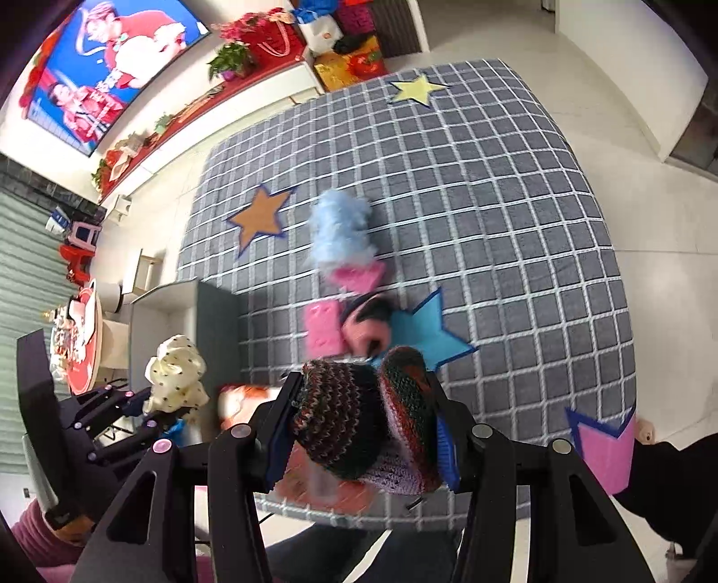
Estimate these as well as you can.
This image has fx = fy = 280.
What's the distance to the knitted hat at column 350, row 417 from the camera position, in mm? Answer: 96 mm, roughly.
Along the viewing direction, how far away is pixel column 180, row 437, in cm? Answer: 37.5 cm or so.
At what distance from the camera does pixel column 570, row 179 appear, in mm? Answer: Somewhere near 279 mm.
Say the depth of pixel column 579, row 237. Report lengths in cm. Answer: Roughly 26.6 cm from the viewpoint.
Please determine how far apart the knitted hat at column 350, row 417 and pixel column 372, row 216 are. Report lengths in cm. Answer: 32.1 cm or so.
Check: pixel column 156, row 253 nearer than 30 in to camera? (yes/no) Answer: No
